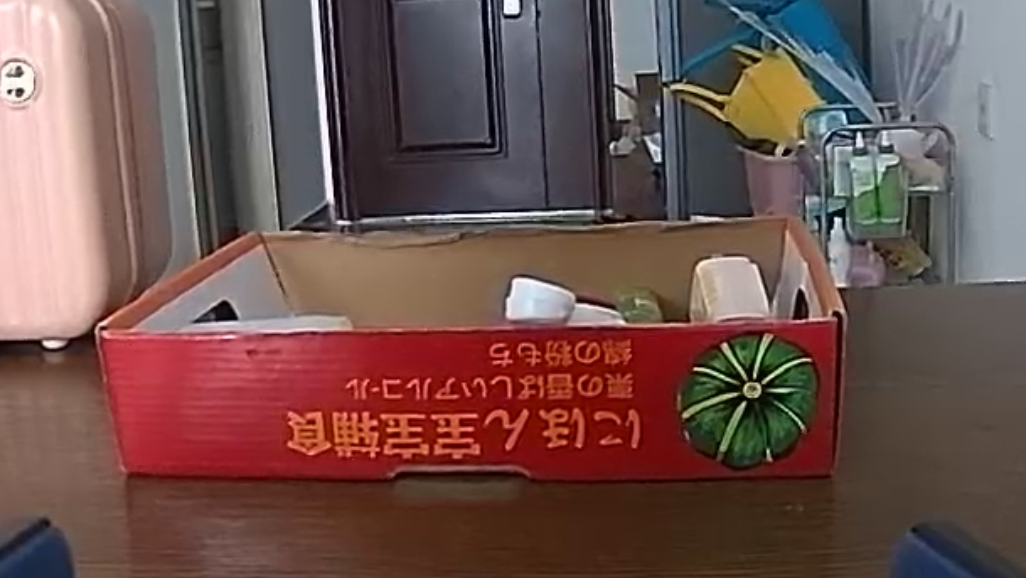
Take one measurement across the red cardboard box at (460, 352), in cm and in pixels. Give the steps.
True size: about 32.2 cm
Edge pixels: (102, 358), (839, 347)
Apparent size = sqrt((839 - 102)^2 + (358 - 347)^2) = 737 px
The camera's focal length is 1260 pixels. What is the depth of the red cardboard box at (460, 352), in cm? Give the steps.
Distance from the camera = focal length * true size / apparent size = 1260 * 32.2 / 737 = 55.1 cm
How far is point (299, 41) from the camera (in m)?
4.911
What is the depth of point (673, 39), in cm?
326.2
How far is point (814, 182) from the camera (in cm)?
241.0
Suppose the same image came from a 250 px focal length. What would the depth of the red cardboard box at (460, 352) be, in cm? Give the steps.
Distance from the camera = focal length * true size / apparent size = 250 * 32.2 / 737 = 10.9 cm
